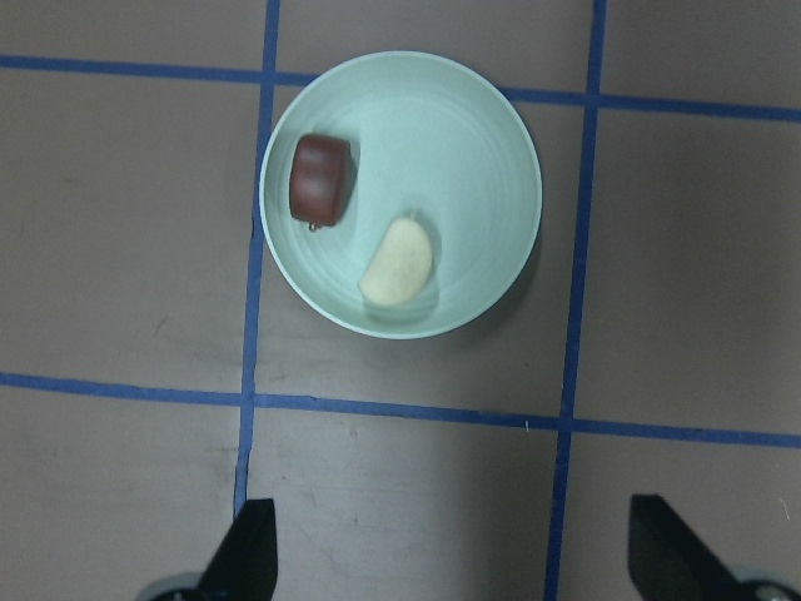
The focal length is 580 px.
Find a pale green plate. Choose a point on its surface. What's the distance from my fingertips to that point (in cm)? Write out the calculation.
Where the fingertips would meet: pixel (448, 510), depth ~ 16.0 cm
Pale green plate: pixel (443, 153), depth ~ 42.9 cm
Ahead = object depth - fingertip depth = 42.9 - 16.0 = 26.9 cm
Right of the fingertips ~ 1.6 cm
Down from the fingertips ~ -16.7 cm
Straight-line distance = sqrt(ahead**2 + right**2 + down**2) = sqrt(26.9**2 + 1.6**2 + (-16.7)**2) = 31.7 cm
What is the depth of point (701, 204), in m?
0.428
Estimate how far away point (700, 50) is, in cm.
42.3
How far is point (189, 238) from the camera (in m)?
0.438
